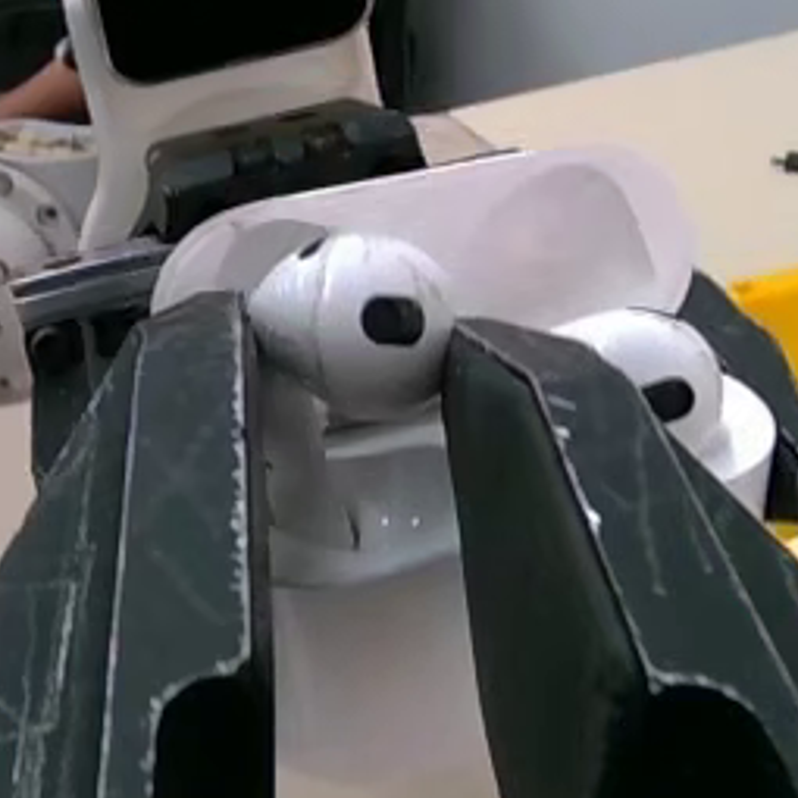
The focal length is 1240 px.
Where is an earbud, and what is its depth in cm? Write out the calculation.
Position in the image: (352, 320)
Opposite edges: (304, 382), (430, 256)
Size in the image = sqrt((430 - 304)^2 + (382 - 256)^2) = 178 px
Real size: about 1.5 cm
Distance = focal length * real size / size in the image = 1240 * 1.5 / 178 = 10.4 cm
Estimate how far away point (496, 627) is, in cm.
7.9
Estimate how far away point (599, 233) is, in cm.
12.8
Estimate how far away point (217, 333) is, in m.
0.08
